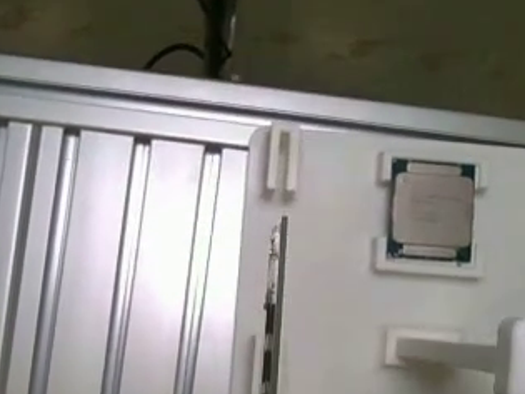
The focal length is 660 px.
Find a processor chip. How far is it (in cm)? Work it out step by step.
Position in the image: (432, 196)
Opposite edges: (429, 260), (434, 163)
Size in pixels = sqrt((434 - 429)^2 + (260 - 163)^2) = 97 px
Actual size ≈ 5.1 cm
Depth = focal length * actual size / size in pixels = 660 * 5.1 / 97 = 34.7 cm
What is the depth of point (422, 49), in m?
1.249
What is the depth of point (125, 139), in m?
0.365
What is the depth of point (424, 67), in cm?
124.6
